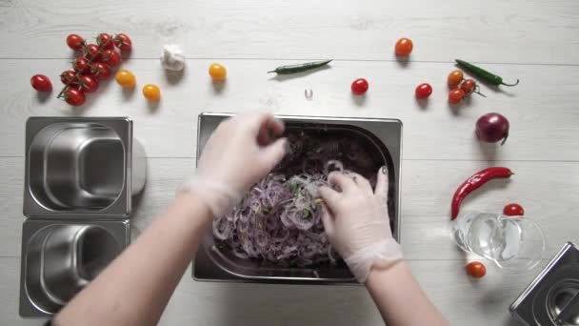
What's the length of the vector from the green chili pepper at (x=483, y=73) to the white latex glove at (x=359, y=222)? (in inches) Number only. Answer: 15.5
Could you tell me the width of the white latex glove at (x=359, y=222)? (in inches) Number only. Answer: 3.6
So how long's the green chili pepper at (x=483, y=73)? (in inches) Number only. Answer: 4.7
For the red chili pepper at (x=476, y=185) and the white latex glove at (x=359, y=222), which is farther from the camera? Answer: red chili pepper
I'd like to know the width of the green chili pepper at (x=483, y=73). (in inches) Number only. Answer: 0.7
The red chili pepper at (x=476, y=185): how wide? (in inches) Number only. Answer: 0.9
